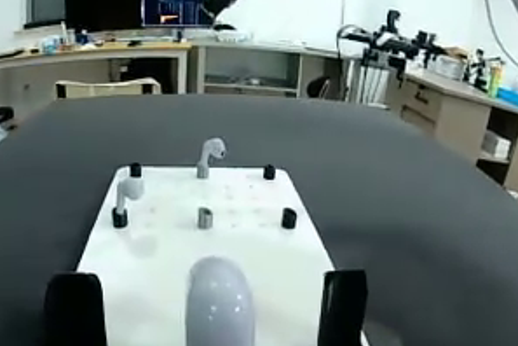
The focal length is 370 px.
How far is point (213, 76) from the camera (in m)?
2.62
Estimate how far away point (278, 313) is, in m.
0.19
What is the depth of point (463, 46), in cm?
243.9
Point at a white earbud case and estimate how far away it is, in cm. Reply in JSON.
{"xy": [218, 325], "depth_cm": 11.6}
